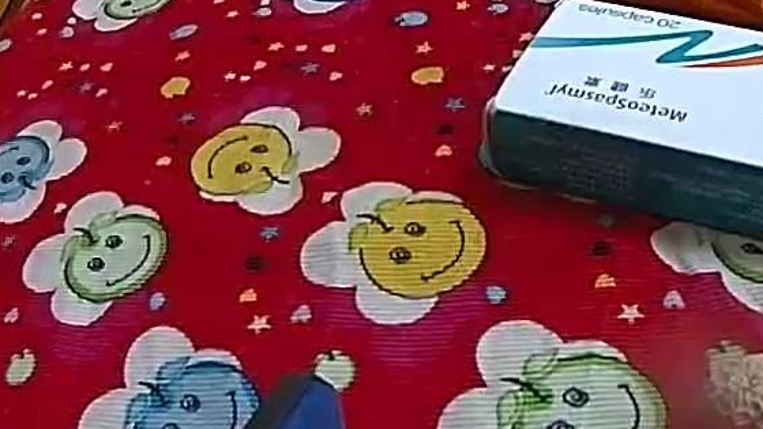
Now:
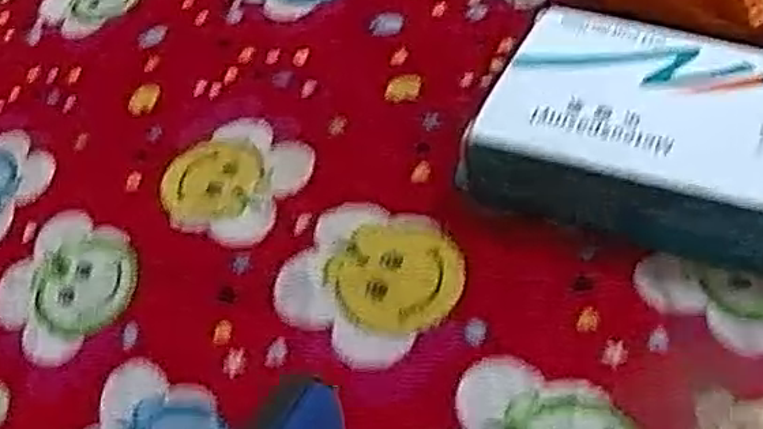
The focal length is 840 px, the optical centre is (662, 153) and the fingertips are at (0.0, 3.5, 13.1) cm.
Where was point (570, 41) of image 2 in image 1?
[587, 25]
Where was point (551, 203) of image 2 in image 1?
[569, 175]
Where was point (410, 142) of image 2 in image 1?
[433, 124]
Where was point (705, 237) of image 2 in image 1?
[718, 202]
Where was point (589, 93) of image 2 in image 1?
[605, 70]
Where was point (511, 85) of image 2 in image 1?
[530, 63]
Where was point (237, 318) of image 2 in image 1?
[263, 283]
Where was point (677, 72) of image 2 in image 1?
[691, 51]
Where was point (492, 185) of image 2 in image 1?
[512, 160]
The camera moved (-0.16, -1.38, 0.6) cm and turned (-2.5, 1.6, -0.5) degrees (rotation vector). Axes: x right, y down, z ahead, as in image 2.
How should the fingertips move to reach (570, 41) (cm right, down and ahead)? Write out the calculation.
In image 1: (587, 25)
Lens distortion: small
Corrected for the turn = (587, 25) rotated by (2.5, -1.6, 0.5) degrees = (564, -14)
Disparity in y = -14 − 41 = -55 px
Pixels from centre = -14 − 153 = -167 px
Depth = (focal length × move down − pixels from centre × move ahead) / disparity = (840 × (-1.38) − (-167) × 0.6) / (-55) = (-1159.2 − (-100.2)) / (-55) = -1059 / (-55) = 19.3 cm
Right of the camera = (x − centre x) × depth / focal length = (570 − 662) × 19.3 / 840 = -2.1 cm
Down from the camera = (y − centre y) × depth / focal length = (41 − 153) × 19.3 / 840 = -2.6 cm
Offset = (right, down, depth) − fingertips = (-2.1, -2.6, 19.3) − (0.0, 3.5, 13.1) = (-2.1, -6.1, 6.2) cm
Would closing now pinch that exact spot? no
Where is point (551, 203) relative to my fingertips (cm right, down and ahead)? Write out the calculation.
In image 1: (569, 175)
Lens distortion: small
Corrected for the turn = (569, 175) rotated by (2.5, -1.6, 0.5) degrees = (545, 137)
Disparity in y = 137 − 203 = -66 px
Pixels from centre = 137 − 153 = -16 px
Depth = (focal length × move down − pixels from centre × move ahead) / disparity = (840 × (-1.38) − (-16) × 0.6) / (-66) = (-1159.2 − (-9.6)) / (-66) = -1149.6 / (-66) = 17.4 cm
Right of the camera = (x − centre x) × depth / focal length = (551 − 662) × 17.4 / 840 = -2.3 cm
Down from the camera = (y − centre y) × depth / focal length = (203 − 153) × 17.4 / 840 = 1.0 cm
Offset = (right, down, depth) − fingertips = (-2.3, 1.0, 17.4) − (0.0, 3.5, 13.1) = (-2.3, -2.5, 4.3) cm
Would closing now pinch that exact spot? no
